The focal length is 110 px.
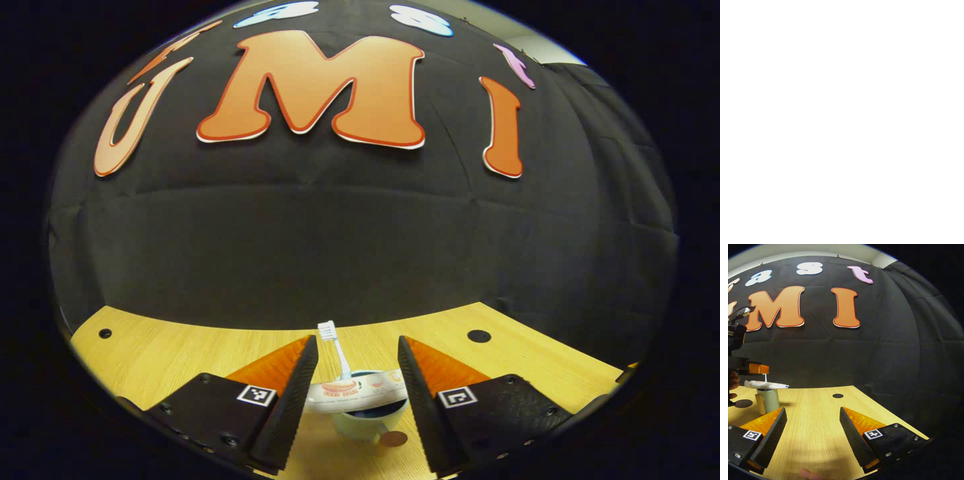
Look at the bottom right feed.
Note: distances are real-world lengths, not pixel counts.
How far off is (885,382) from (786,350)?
25.29 inches

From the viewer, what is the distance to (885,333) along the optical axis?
24.46 inches

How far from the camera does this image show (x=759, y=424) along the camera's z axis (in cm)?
6.3

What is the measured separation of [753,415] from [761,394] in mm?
105

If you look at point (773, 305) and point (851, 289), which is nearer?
point (773, 305)

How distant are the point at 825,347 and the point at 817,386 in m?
0.254

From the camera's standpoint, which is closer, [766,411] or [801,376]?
[766,411]

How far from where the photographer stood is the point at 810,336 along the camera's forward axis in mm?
487

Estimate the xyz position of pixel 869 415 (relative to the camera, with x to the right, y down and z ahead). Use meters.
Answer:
(0.095, 0.201, 0.314)

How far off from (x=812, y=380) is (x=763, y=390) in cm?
31.1

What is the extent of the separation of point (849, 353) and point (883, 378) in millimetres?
299

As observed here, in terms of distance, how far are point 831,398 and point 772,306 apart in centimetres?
61.4

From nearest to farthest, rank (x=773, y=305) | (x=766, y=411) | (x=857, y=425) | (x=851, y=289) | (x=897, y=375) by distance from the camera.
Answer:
(x=857, y=425), (x=766, y=411), (x=773, y=305), (x=851, y=289), (x=897, y=375)

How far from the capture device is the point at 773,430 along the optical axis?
0.205 feet

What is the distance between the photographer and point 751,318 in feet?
1.124

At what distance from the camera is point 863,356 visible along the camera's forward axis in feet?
2.001

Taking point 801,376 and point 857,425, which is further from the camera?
point 801,376

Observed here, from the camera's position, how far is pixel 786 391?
47.7 centimetres

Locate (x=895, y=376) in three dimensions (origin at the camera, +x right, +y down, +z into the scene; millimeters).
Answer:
(339, 105, 645)

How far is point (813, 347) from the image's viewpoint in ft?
1.665

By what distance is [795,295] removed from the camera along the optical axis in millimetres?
407

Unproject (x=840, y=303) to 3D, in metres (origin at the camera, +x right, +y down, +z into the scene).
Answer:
(0.000, -0.361, 0.500)

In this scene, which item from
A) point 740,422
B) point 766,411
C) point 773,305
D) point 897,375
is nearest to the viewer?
point 740,422
